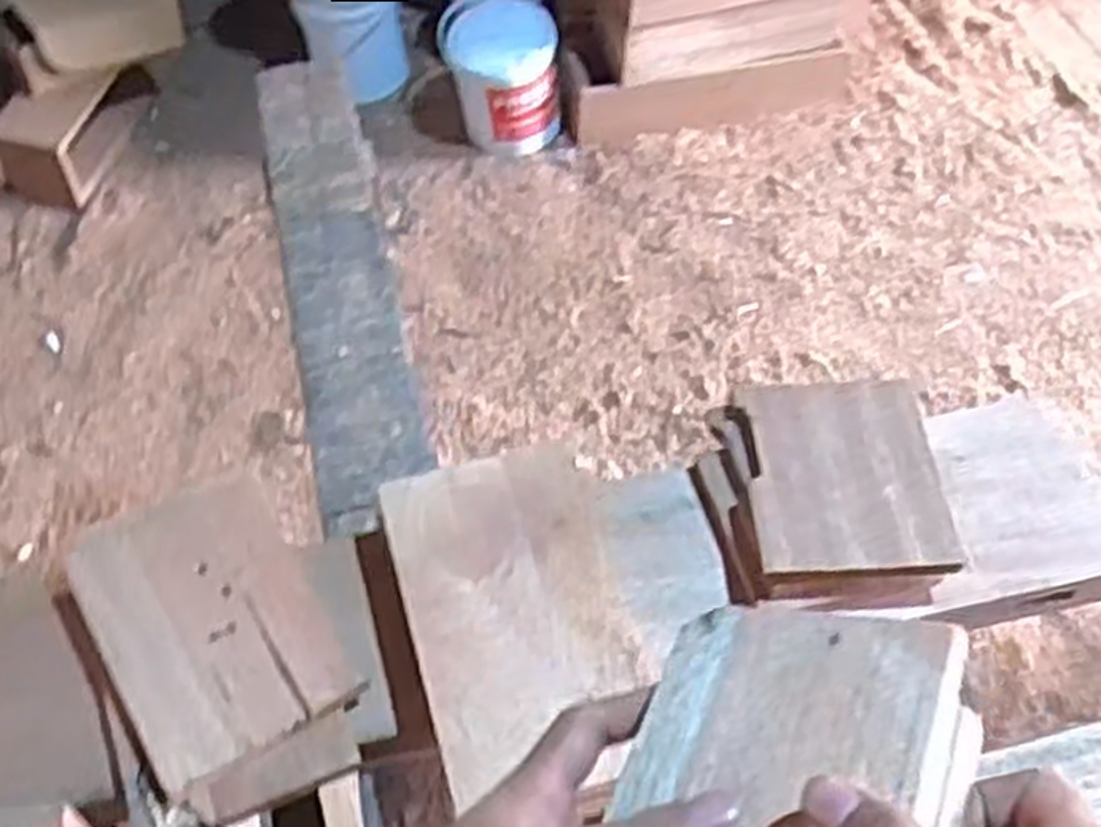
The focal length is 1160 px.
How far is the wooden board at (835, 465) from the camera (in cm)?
66.9
